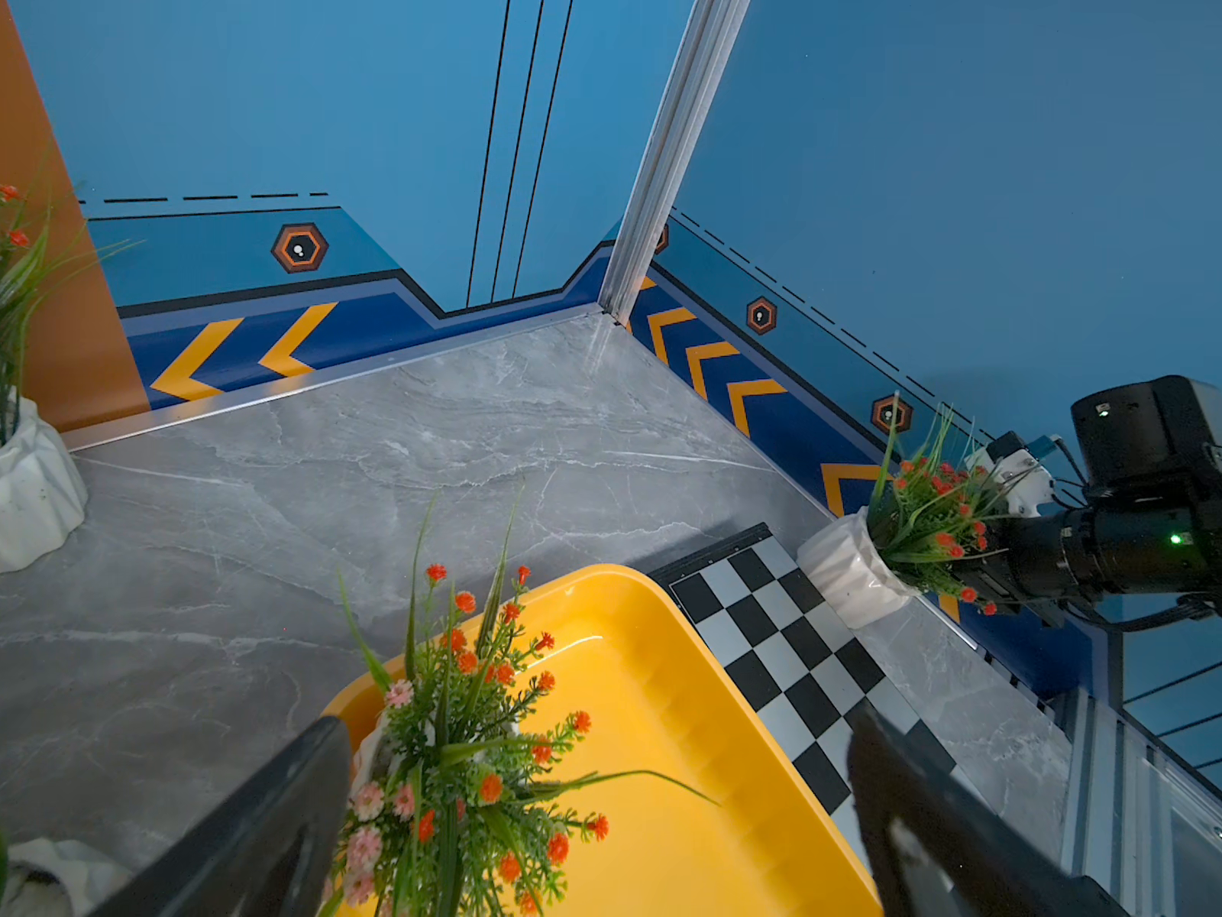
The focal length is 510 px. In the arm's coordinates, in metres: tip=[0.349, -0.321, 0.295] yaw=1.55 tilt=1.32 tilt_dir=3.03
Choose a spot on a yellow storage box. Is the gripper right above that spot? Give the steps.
Yellow storage box: pixel (678, 755)
Going straight down, the gripper lands at: (484, 886)
Offset right in the image ≈ 0.148 m
Offset up in the image ≈ 0.099 m
Image right, in the arm's axes = (cos(yaw), sin(yaw)) = (cos(1.55), sin(1.55)) = (0.021, 1.000)
Image up, in the arm's axes = (-sin(yaw), cos(yaw)) = (-1.000, 0.021)
Move = offset right × image right + offset up × image up = 0.148 × (0.021, 1.000) + 0.099 × (-1.000, 0.021) = (-0.096, 0.150) m
New position = tip + move = (0.349, -0.321) + (-0.096, 0.150) = (0.253, -0.171) m
Length of the move = √((-0.096)² + 0.150²) = 0.178 m
Lined up (within 0.02 m)? 0.178 ≥ 0.02, so no
